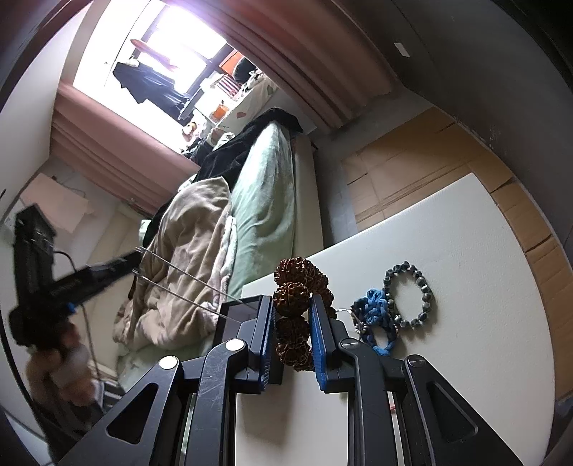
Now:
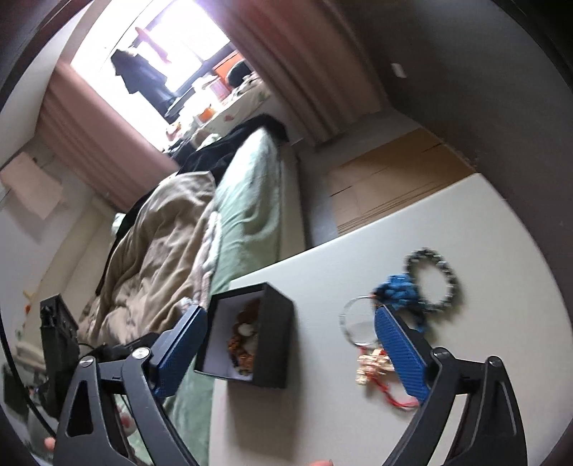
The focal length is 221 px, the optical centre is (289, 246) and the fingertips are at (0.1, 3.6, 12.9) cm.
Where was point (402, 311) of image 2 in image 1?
[375, 327]
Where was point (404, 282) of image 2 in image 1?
[378, 298]
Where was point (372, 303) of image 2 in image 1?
[351, 316]
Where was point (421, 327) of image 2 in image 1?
[391, 344]
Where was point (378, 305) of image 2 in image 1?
[355, 318]
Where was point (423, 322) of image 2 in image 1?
[396, 338]
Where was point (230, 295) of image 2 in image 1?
[237, 303]
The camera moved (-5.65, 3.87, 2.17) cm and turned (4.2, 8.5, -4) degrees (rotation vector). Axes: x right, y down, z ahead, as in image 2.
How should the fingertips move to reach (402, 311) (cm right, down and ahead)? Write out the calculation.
In image 1: (375, 327)
Lens distortion: too large to triangulate
Depth ≈ 19.2 cm
Right of the camera ≈ 11.2 cm
Down from the camera ≈ 6.4 cm
Offset = (right, down, depth) − fingertips = (11.2, 6.4, 19.2) − (0.1, 3.6, 12.9) = (11.1, 2.8, 6.3) cm
Would the fingertips close on that exact spot? no
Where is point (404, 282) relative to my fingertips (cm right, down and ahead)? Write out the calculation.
In image 1: (378, 298)
Lens distortion: too large to triangulate
Depth ≈ 19.6 cm
Right of the camera ≈ 11.4 cm
Down from the camera ≈ 3.5 cm
Offset = (right, down, depth) − fingertips = (11.4, 3.5, 19.6) − (0.1, 3.6, 12.9) = (11.3, -0.1, 6.7) cm
Would the fingertips close on that exact spot? no
